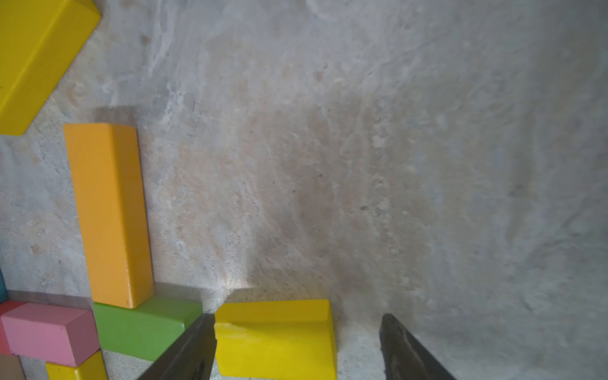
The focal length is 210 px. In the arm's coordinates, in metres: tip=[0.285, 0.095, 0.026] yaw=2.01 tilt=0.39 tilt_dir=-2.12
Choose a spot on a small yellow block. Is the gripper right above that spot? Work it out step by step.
Small yellow block: at (45, 29)
Where the gripper would land: (296, 322)
Error right in the picture ≈ -0.117 m
Error up in the picture ≈ 0.122 m
Picture right, in the arm's axes = (cos(yaw), sin(yaw)) = (cos(2.01), sin(2.01)) = (-0.425, 0.905)
Picture up, in the arm's axes = (-sin(yaw), cos(yaw)) = (-0.905, -0.425)
Move = error right × picture right + error up × picture up = -0.117 × (-0.425, 0.905) + 0.122 × (-0.905, -0.425) = (-0.061, -0.158) m
New position = tip + move = (0.285, 0.095) + (-0.061, -0.158) = (0.224, -0.063) m
Length of the move = √((-0.061)² + (-0.158)²) = 0.169 m
Lined up (within 0.02 m)? 0.169 ≥ 0.02, so no
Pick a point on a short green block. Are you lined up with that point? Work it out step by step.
Short green block: at (138, 331)
Where the gripper would land: (296, 322)
Error right in the picture ≈ -0.089 m
Error up in the picture ≈ -0.020 m
Picture right, in the arm's axes = (cos(yaw), sin(yaw)) = (cos(2.01), sin(2.01)) = (-0.425, 0.905)
Picture up, in the arm's axes = (-sin(yaw), cos(yaw)) = (-0.905, -0.425)
Move = error right × picture right + error up × picture up = -0.089 × (-0.425, 0.905) + (-0.020) × (-0.905, -0.425) = (0.056, -0.072) m
New position = tip + move = (0.285, 0.095) + (0.056, -0.072) = (0.341, 0.023) m
Length of the move = √(0.056² + (-0.072)²) = 0.091 m
Lined up (within 0.02 m)? 0.091 ≥ 0.02, so no
